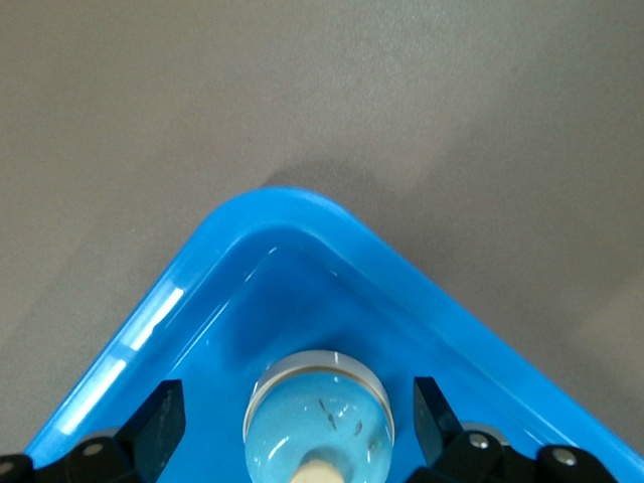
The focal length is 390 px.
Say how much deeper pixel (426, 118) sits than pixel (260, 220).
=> 0.025 m.
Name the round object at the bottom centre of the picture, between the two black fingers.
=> light blue round object with a pale rim
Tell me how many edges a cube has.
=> A cube has 12 edges.
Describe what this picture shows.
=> A gripper's two black fingers are on either side of a round light blue object with a pale rim, over a glossy blue tray on a plain greyish-beige surface.
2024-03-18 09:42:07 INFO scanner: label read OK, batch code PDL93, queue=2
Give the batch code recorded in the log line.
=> The batch code is PDL93.
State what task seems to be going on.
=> picking up or placing a round object in a tray
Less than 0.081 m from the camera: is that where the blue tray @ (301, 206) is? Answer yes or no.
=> No.
